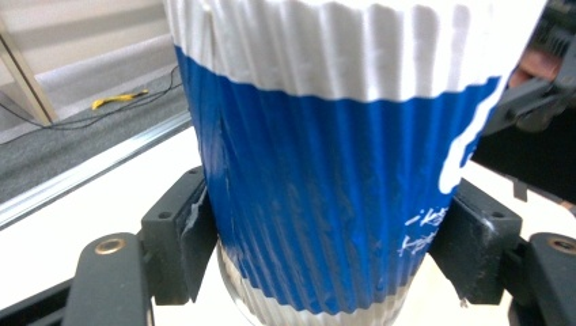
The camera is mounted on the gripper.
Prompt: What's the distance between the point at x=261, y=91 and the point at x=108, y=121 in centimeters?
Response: approx. 166.8 cm

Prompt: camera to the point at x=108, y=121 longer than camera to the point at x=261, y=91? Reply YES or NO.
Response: YES

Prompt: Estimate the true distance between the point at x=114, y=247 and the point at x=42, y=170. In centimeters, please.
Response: approx. 148.3 cm

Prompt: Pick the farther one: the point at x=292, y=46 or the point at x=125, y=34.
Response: the point at x=125, y=34

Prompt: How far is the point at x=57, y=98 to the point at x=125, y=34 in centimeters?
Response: approx. 46.5 cm

